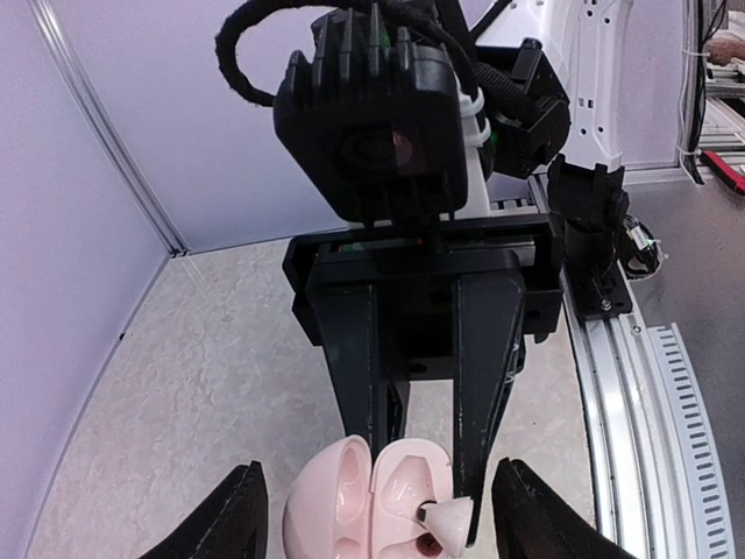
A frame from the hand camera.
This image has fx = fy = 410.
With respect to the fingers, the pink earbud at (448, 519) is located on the right.
